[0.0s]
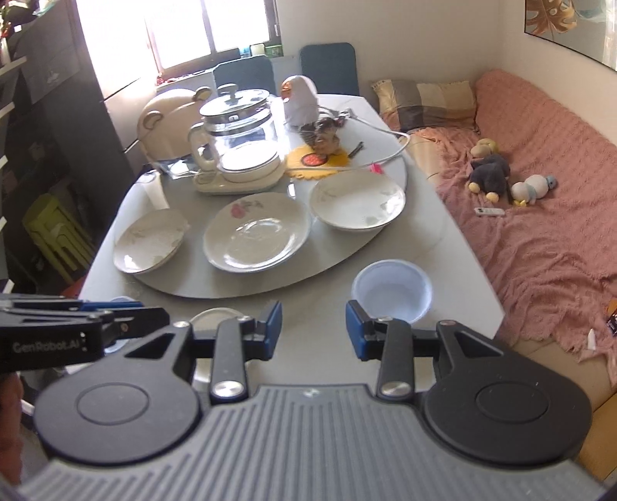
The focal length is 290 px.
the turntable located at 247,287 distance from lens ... 0.46 metres
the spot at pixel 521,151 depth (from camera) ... 1.24 metres
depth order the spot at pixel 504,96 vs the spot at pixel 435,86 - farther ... the spot at pixel 435,86
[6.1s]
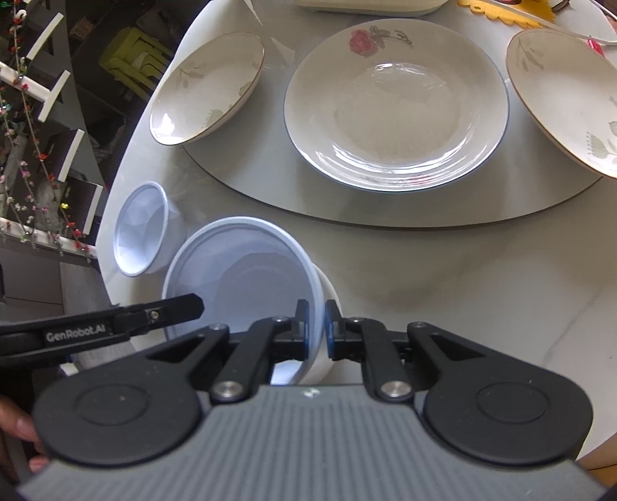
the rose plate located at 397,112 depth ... 0.24 metres
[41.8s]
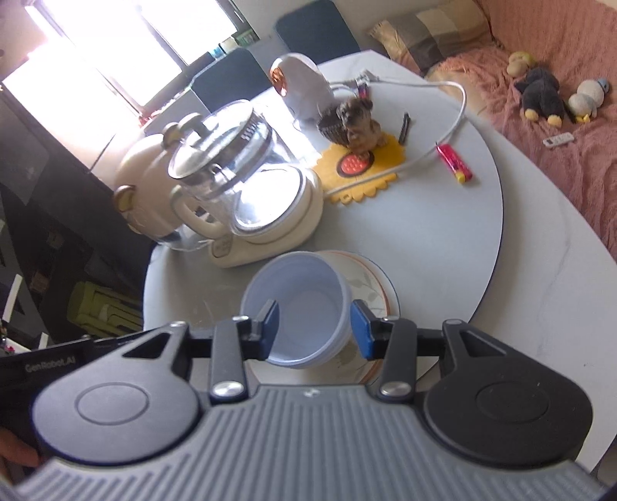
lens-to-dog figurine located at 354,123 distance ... 0.43 metres
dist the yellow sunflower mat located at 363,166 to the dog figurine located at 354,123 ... 0.08 metres
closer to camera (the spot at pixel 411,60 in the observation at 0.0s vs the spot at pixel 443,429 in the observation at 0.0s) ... the spot at pixel 443,429 in the observation at 0.0s
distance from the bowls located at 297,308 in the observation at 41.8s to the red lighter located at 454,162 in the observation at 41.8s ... 0.31 metres
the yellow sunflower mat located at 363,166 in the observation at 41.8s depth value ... 0.48 metres
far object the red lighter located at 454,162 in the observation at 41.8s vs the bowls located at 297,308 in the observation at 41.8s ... the red lighter
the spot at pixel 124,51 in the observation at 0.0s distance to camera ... 1.15 metres
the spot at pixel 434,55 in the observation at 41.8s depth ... 1.20 metres
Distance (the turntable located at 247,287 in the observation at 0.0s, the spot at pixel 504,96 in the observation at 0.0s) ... 1.91 metres
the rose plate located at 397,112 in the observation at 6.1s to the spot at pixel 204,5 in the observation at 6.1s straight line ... 1.53 metres
